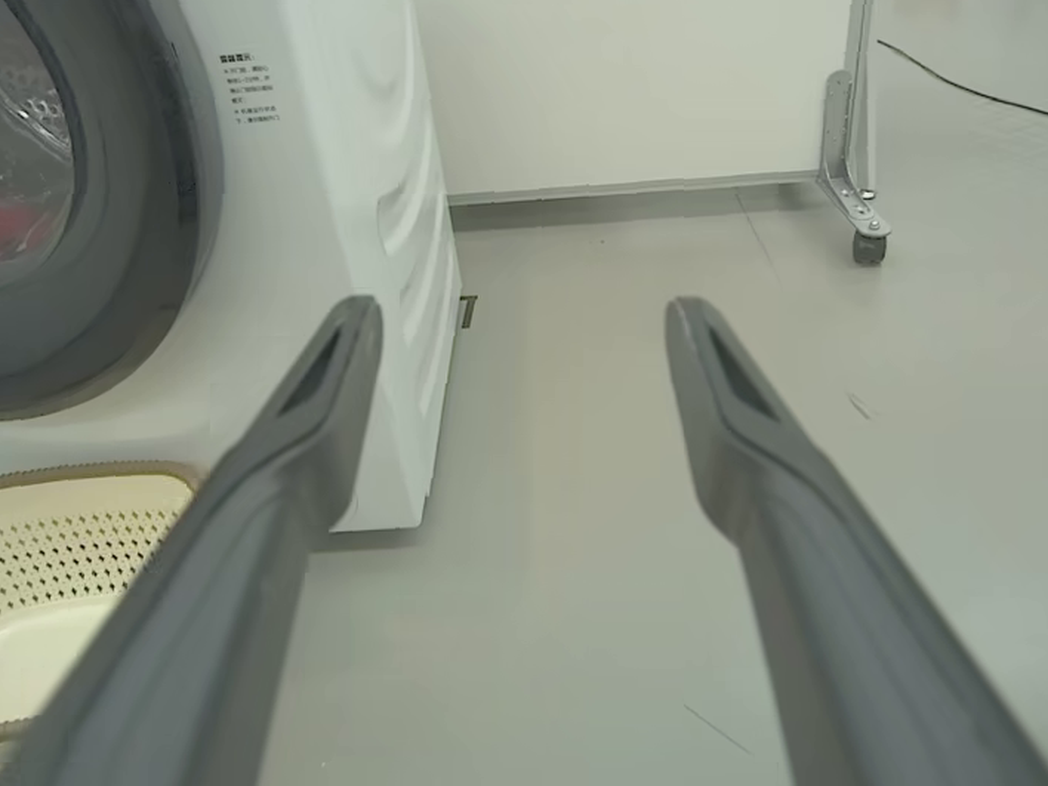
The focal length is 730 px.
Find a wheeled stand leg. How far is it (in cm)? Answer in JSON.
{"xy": [845, 102], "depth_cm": 103.3}
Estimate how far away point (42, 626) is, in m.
0.642
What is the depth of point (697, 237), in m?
1.134
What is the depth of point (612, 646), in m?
0.567
